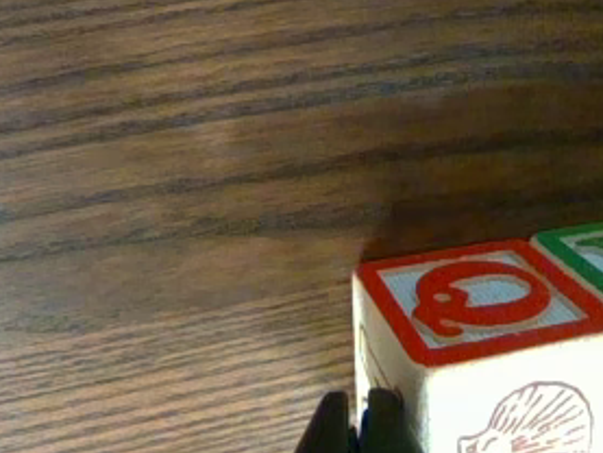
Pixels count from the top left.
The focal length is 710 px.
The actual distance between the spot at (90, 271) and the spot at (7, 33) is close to 0.034 m.
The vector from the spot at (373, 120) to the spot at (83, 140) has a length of 0.041 m.
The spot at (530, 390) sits 0.090 m from the camera.
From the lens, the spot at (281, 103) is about 0.101 m away.
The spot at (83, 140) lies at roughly 0.098 m from the camera.
